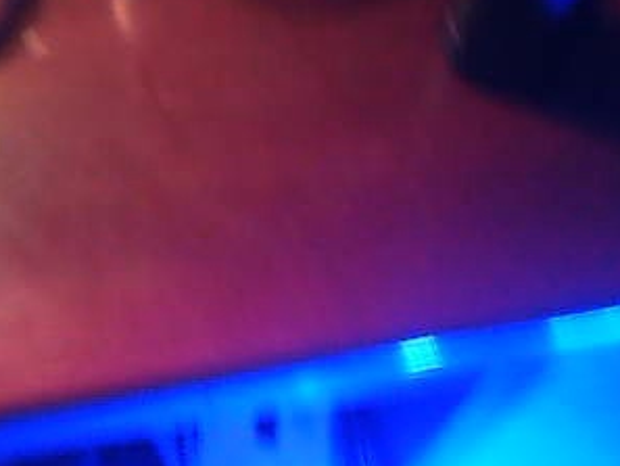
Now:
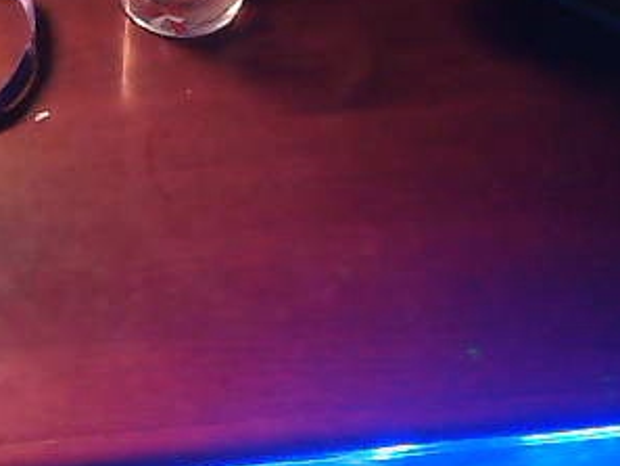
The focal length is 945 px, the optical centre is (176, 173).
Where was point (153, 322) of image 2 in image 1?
[162, 246]
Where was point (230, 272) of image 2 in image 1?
[237, 190]
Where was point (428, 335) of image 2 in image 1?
[444, 238]
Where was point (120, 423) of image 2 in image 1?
[135, 347]
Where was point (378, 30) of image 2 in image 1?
out of view
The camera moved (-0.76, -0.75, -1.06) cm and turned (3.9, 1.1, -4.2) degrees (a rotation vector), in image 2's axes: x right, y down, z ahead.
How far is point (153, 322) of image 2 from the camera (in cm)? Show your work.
Same point in image 1: (162, 246)
Lens distortion: small
Without the rotation = (162, 246) rotated by (-3.9, -1.1, 4.2) degrees = (136, 309)
Disparity in x = 136 - 153 = -17 px
Pixels from centre = 136 - 176 = -40 px
Depth = (focal length * move right - pixels from centre * move ahead) / disparity = (945 * (-0.76) - (-40) * (-1.06)) / (-17) = (-718.2 - 42.4) / (-17) = -760.6 / (-17) = 44.7 cm
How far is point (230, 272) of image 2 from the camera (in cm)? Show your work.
Same point in image 1: (237, 190)
Lens distortion: small
Without the rotation = (237, 190) rotated by (-3.9, -1.1, 4.2) degrees = (215, 258)
Disparity in x = 215 - 230 = -15 px
Pixels from centre = 215 - 176 = 39 px
Depth = (focal length * move right - pixels from centre * move ahead) / disparity = (945 * (-0.76) - 39 * (-1.06)) / (-15) = (-718.2 - (-41.34)) / (-15) = -676.86 / (-15) = 45.1 cm
